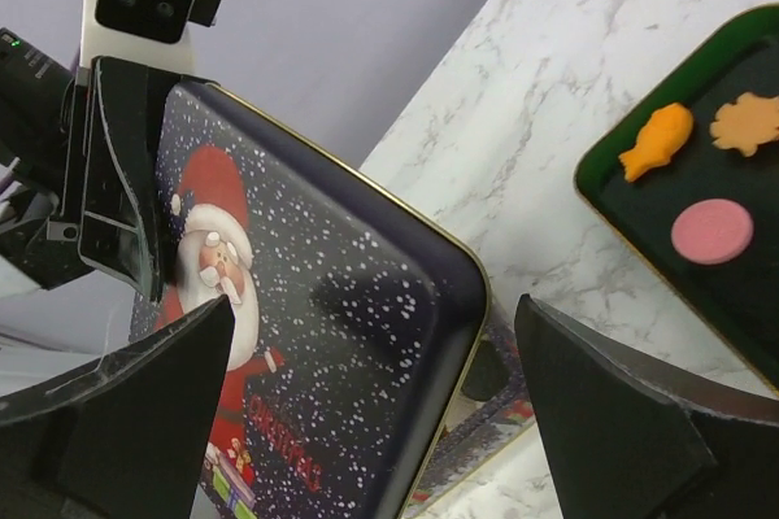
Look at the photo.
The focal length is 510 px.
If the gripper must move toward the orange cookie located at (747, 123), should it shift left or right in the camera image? Right
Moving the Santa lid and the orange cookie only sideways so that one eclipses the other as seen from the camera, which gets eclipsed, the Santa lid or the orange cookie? The orange cookie
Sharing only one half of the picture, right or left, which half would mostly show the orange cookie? Right
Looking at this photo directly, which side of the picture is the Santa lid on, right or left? Left
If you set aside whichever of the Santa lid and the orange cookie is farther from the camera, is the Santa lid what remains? Yes
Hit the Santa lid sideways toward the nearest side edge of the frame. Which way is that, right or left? Left
